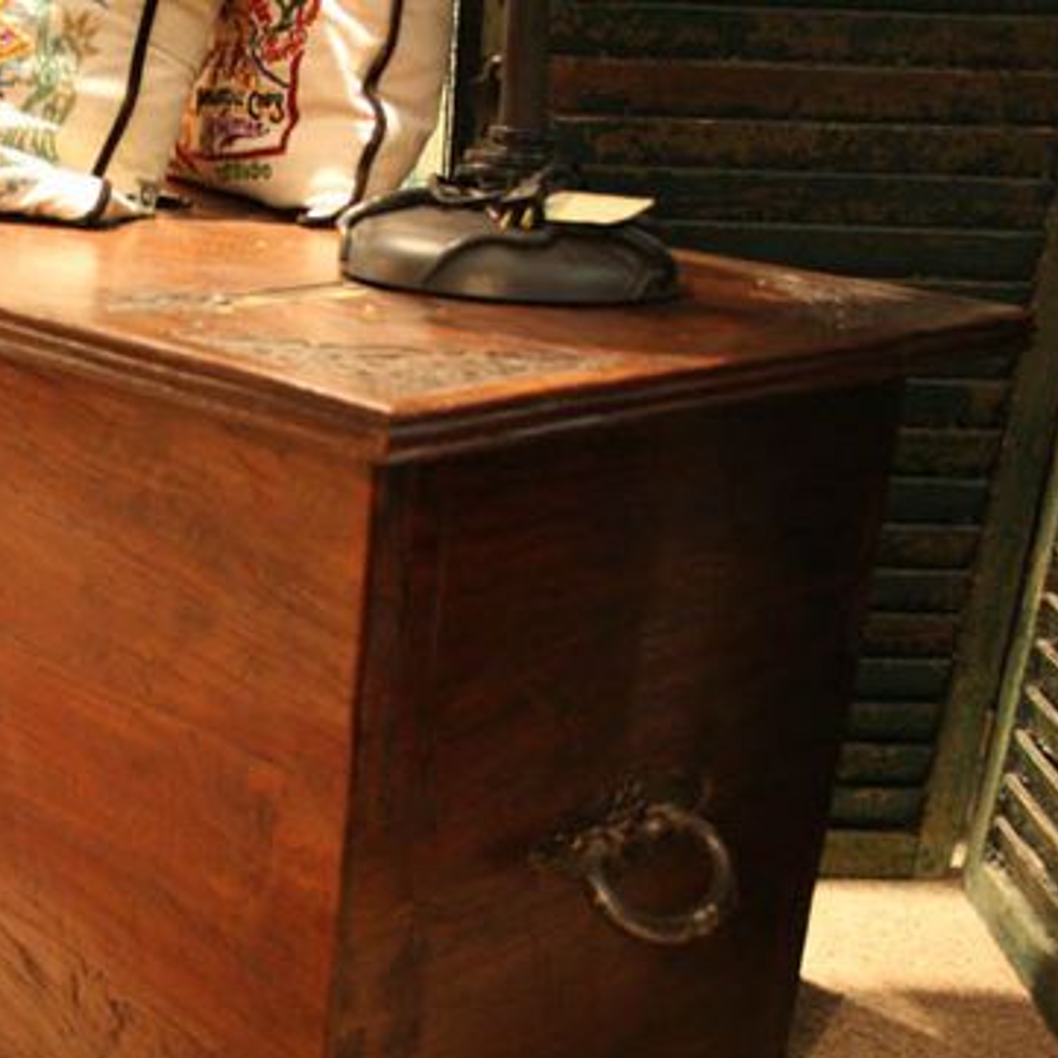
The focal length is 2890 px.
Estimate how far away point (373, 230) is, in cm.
164.4
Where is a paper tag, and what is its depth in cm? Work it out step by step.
Pixel: (593, 209)
Edge pixels: (543, 209), (652, 206)
Span in pixels = √((652 - 543)² + (209 - 206)²) = 109 px
Actual span ≈ 6.1 cm
Distance = focal length × actual span / span in pixels = 2890 × 6.1 / 109 = 161.7 cm
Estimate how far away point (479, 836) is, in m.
1.510
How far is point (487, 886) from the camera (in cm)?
152.8
